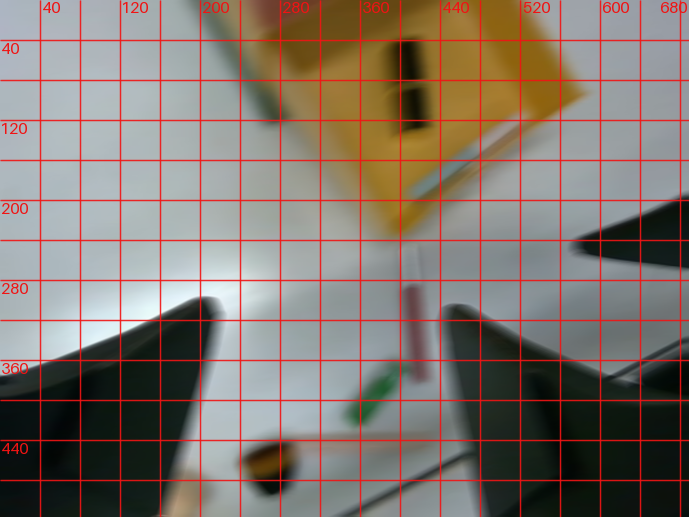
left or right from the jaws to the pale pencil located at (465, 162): right
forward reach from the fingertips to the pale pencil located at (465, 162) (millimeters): 201
